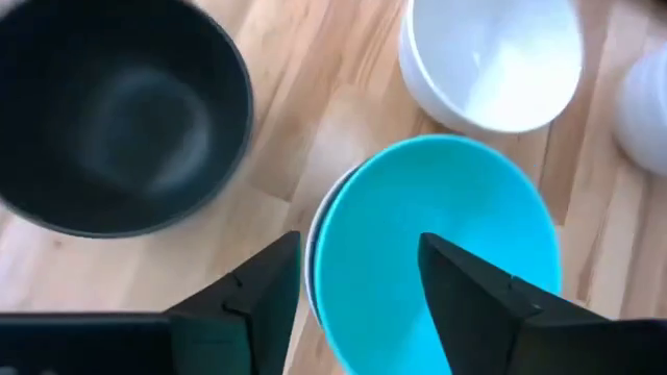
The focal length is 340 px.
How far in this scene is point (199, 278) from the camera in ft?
0.85

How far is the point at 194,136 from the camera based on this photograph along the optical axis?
25.7 centimetres

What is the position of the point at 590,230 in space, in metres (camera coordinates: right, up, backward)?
(0.267, -0.042, -0.350)

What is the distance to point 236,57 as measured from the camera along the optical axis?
211mm

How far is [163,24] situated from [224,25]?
0.07 meters

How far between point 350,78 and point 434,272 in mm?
249

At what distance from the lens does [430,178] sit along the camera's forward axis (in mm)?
228

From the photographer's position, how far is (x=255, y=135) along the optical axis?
0.925 feet

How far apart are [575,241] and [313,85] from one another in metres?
0.31

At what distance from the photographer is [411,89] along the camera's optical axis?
0.27 meters

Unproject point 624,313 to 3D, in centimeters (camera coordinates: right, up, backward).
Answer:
(30.2, -12.8, -34.8)

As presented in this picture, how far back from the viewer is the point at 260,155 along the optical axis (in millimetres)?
281

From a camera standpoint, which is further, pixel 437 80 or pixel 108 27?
pixel 437 80

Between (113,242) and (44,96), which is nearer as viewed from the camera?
(44,96)

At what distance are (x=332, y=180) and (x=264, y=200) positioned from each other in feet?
0.20

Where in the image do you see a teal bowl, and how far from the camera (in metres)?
(406,219), 0.243 metres

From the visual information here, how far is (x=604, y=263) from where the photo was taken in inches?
13.76
